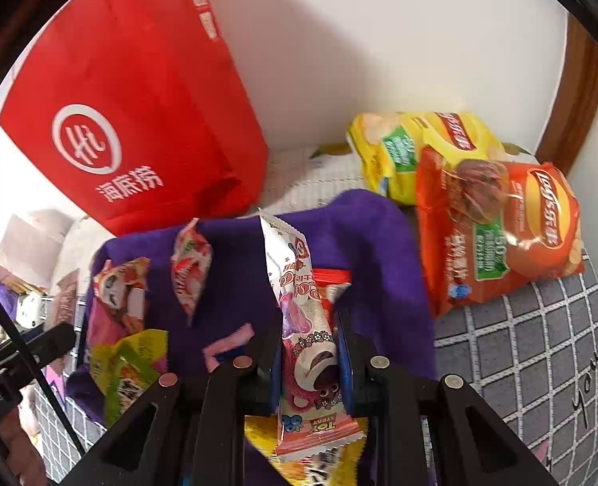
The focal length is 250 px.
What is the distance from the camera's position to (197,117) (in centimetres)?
14.4

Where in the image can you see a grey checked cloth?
(524, 340)

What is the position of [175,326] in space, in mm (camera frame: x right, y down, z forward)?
(-116, 76, 197)

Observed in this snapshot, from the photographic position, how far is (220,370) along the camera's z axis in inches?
2.81

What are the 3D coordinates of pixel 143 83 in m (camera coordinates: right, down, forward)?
(-0.102, -0.104, 0.109)

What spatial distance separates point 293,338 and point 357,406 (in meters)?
0.041

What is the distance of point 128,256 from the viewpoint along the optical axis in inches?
9.11

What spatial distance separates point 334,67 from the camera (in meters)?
0.213

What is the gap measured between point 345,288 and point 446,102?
26.9cm

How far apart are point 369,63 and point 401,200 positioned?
0.528 ft

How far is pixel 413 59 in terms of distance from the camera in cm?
19.3

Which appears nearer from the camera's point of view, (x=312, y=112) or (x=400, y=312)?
(x=400, y=312)

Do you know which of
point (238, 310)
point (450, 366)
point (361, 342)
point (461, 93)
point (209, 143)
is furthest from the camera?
point (461, 93)

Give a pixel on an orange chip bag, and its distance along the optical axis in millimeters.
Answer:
(500, 229), 127 millimeters

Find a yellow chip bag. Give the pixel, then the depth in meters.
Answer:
(418,147), 0.177 meters

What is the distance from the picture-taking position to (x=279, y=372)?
0.083 metres

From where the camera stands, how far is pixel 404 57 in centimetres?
19.2

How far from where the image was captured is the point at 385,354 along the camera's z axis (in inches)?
5.15

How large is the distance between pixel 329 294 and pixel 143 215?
0.216 metres

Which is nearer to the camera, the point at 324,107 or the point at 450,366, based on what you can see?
the point at 450,366
